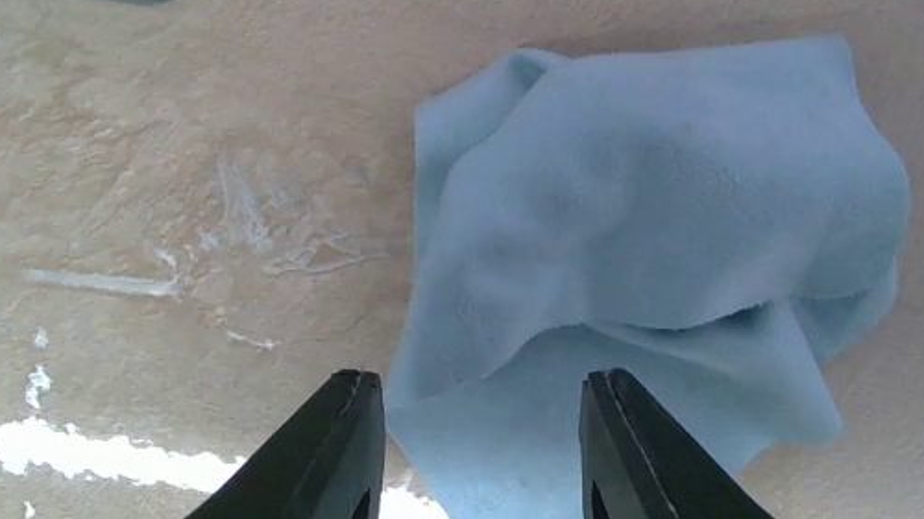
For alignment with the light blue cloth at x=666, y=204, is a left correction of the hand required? No
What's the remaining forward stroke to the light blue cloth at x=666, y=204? Approximately 0.7 inches
